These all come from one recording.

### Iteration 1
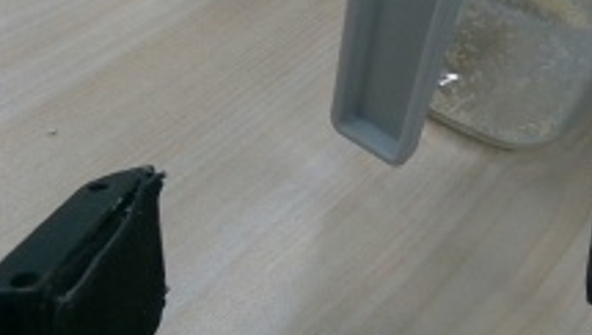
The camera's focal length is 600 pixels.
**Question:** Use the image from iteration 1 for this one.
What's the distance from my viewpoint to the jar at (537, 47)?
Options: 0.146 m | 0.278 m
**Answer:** 0.146 m


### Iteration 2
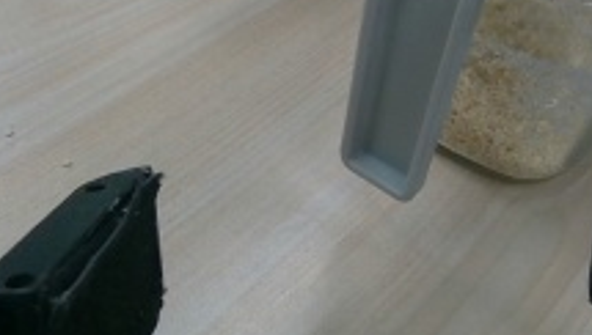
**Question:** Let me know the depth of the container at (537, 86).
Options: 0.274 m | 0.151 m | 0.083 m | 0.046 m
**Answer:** 0.151 m


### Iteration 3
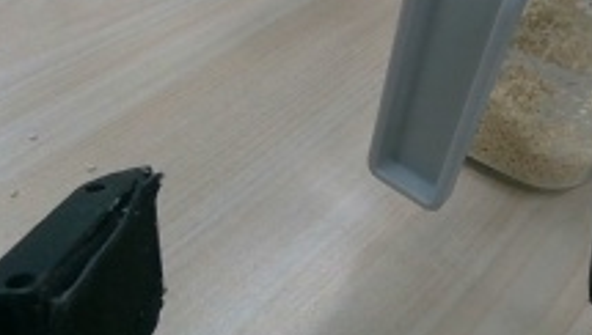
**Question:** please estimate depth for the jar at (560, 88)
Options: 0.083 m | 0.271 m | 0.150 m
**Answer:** 0.150 m

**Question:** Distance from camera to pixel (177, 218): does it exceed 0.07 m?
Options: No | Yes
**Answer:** Yes

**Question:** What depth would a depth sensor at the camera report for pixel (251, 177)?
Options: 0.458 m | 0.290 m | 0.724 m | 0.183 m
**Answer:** 0.183 m

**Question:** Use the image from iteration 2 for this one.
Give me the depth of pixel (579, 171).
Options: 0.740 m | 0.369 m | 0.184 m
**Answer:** 0.184 m

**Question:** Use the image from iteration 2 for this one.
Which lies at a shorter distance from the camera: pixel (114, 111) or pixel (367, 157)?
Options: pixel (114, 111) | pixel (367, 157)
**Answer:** pixel (367, 157)

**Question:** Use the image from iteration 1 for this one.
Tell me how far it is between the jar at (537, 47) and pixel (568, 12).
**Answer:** 0.012 m

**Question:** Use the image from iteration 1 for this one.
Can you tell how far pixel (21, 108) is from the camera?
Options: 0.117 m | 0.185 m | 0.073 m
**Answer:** 0.185 m

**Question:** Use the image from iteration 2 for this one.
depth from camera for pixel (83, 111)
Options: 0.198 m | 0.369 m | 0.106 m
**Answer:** 0.198 m

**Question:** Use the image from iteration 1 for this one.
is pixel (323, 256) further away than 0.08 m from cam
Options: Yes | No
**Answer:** Yes

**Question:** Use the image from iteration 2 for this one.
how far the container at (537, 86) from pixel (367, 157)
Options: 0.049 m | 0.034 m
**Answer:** 0.049 m

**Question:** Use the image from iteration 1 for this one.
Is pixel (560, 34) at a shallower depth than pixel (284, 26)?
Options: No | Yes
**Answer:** Yes

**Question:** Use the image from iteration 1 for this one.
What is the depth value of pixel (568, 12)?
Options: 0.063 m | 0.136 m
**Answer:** 0.136 m

